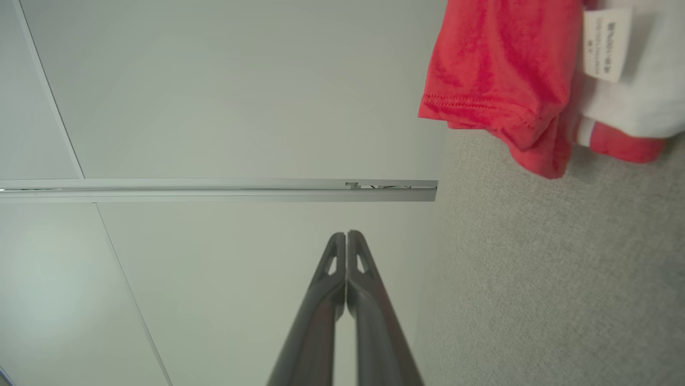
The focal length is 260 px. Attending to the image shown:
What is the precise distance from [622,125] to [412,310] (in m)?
0.858

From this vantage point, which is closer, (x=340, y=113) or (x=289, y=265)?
(x=340, y=113)

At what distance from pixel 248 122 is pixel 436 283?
592mm

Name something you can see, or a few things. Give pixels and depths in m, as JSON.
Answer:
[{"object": "small white label", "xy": [606, 43], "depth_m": 0.106}]

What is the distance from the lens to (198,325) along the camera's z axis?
91.2 cm

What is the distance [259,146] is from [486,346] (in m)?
0.660

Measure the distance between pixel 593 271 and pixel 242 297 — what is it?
903 millimetres

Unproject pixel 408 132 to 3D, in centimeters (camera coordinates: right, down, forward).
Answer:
(17.1, -20.8, 66.8)

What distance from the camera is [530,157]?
15.1 cm

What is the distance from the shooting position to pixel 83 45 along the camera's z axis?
602 millimetres

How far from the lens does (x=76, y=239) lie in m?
0.753

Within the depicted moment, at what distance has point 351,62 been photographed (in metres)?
0.616

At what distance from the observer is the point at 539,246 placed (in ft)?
0.593

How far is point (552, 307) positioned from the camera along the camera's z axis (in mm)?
165

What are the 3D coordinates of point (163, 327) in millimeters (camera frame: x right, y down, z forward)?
(-628, 402, 917)

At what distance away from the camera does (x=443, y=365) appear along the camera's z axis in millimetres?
365

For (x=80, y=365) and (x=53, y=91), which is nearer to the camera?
(x=53, y=91)

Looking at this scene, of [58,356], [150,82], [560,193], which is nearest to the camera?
[560,193]
